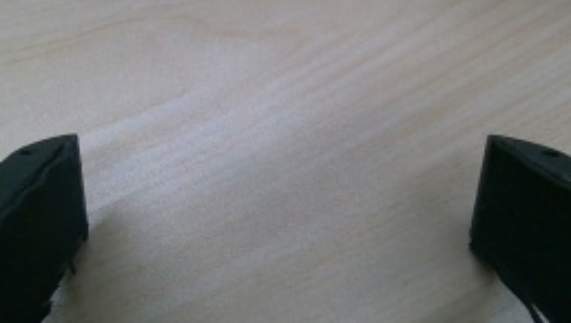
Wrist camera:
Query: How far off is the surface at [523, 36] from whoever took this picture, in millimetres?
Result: 132 millimetres, roughly.
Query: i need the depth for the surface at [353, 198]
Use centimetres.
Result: 10.9 centimetres from the camera.
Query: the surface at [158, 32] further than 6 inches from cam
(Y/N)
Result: N.
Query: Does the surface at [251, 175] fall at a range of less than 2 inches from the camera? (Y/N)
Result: N.
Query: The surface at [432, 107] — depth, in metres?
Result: 0.121 metres or so.
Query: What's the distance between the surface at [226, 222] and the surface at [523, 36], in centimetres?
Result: Approximately 9.3 centimetres.
